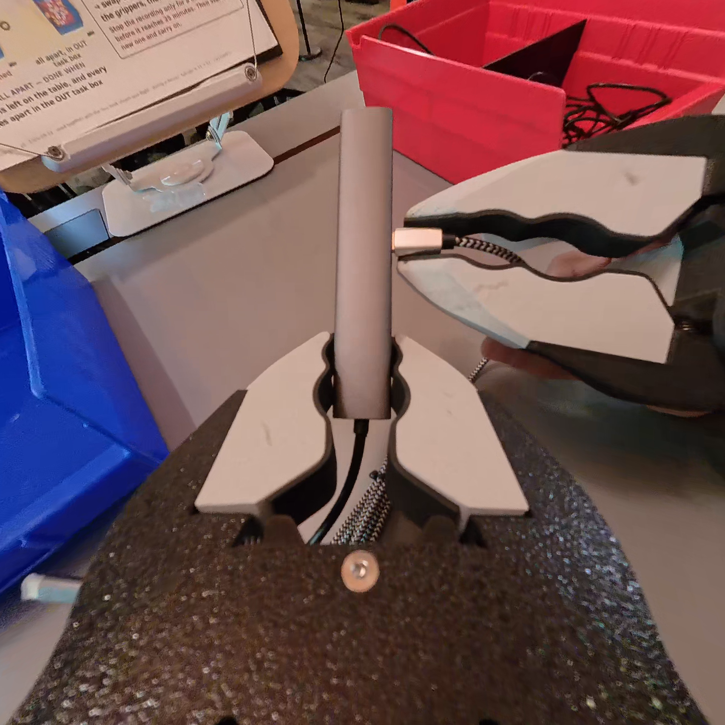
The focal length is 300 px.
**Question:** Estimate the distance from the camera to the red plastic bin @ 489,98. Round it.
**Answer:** Depth: 23 cm.

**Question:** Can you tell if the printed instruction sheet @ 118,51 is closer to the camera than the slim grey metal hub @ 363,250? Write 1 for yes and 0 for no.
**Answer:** 0

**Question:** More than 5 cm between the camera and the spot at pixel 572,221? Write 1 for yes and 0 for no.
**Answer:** 1

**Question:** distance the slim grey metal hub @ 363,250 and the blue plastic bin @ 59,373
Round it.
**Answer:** Close to 16 cm.

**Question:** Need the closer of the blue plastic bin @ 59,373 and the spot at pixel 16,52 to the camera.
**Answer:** The blue plastic bin @ 59,373, by the look of it.

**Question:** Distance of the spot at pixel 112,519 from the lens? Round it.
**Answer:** I'd say 20 cm.

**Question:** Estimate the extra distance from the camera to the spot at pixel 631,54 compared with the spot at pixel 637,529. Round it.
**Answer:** Close to 14 cm.

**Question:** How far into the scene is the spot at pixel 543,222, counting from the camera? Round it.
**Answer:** The camera is 10 cm from the spot at pixel 543,222.

